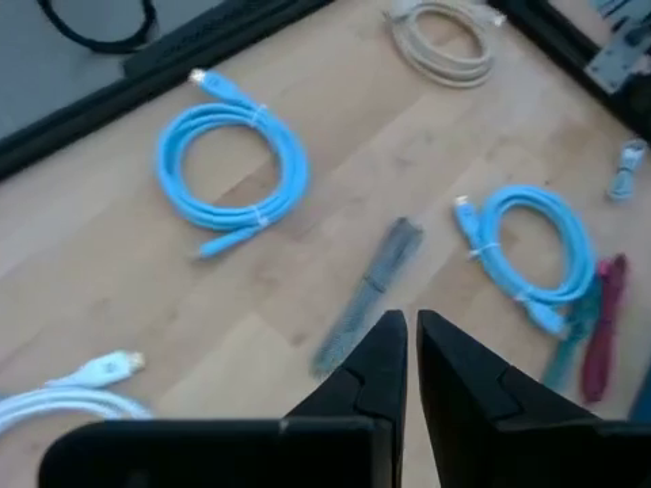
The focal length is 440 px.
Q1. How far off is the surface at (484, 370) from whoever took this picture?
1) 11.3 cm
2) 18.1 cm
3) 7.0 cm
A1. 3

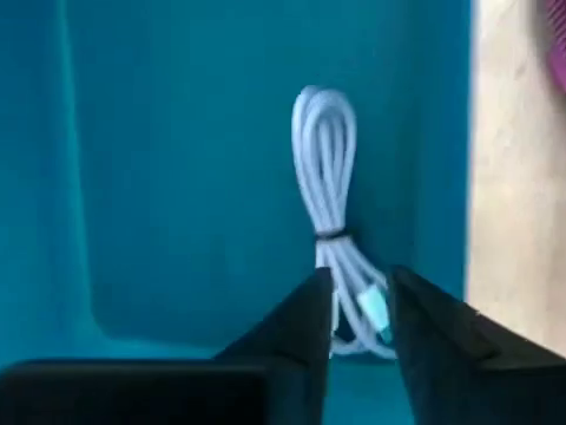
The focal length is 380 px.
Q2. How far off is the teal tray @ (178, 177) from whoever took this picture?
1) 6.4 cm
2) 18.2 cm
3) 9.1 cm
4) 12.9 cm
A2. 2

